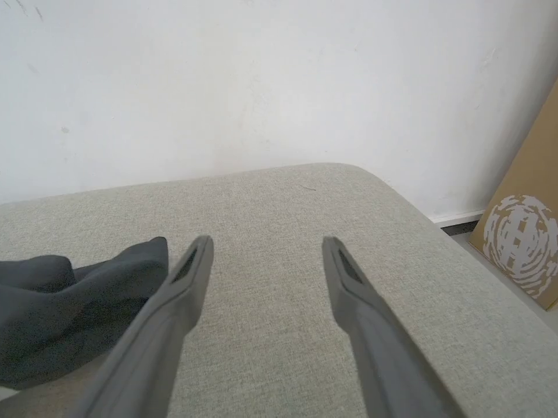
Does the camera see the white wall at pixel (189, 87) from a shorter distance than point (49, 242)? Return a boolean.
false
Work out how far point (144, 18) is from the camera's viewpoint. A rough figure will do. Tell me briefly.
Roughly 36 cm from the viewpoint.
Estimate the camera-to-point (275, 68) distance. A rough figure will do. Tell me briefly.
44 cm, roughly.
